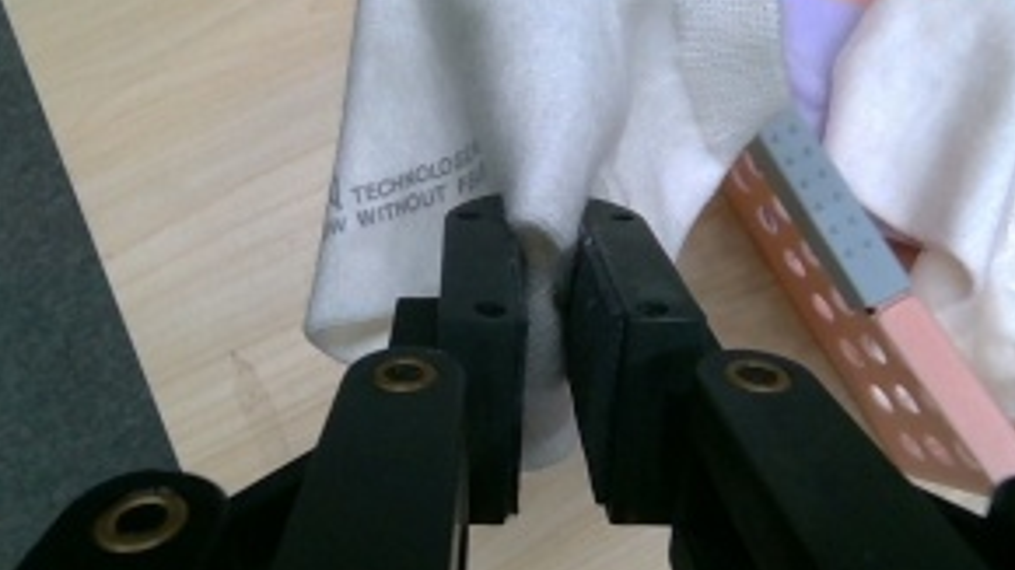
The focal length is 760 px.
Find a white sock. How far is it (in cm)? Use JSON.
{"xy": [565, 78], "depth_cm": 9.8}
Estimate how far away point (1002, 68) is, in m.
0.21
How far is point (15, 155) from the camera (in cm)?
94.3
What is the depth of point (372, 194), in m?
0.12
